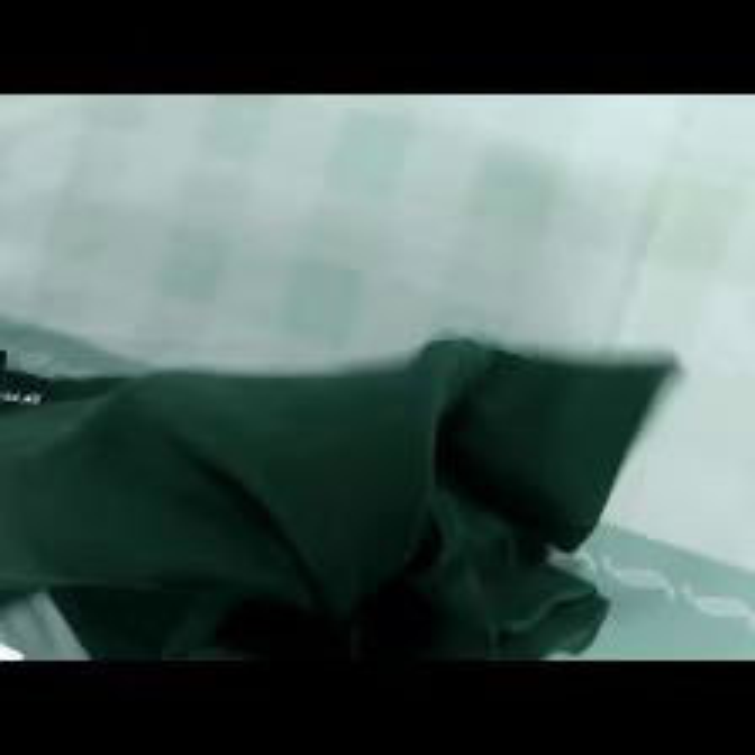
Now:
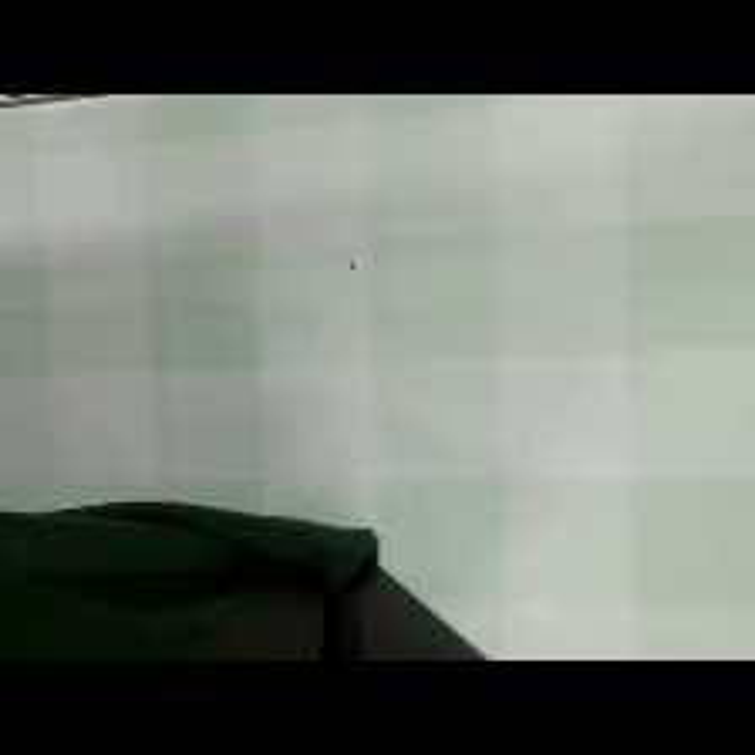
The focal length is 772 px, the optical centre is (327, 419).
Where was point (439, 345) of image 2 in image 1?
out of view
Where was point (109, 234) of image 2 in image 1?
out of view
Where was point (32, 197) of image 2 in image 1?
out of view
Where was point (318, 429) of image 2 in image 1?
out of view
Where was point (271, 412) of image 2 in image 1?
out of view
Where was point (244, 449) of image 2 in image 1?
out of view
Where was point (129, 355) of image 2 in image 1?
out of view
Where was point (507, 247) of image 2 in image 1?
out of view
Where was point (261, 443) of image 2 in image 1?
out of view
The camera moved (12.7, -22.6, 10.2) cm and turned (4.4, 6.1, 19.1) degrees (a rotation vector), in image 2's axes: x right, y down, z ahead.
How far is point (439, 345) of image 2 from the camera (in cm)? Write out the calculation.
In image 1: out of view, so can't triangulate
Estimated depth ~ 25.5 cm
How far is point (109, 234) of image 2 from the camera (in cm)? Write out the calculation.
In image 1: out of view, so can't triangulate
Estimated depth ~ 27.8 cm
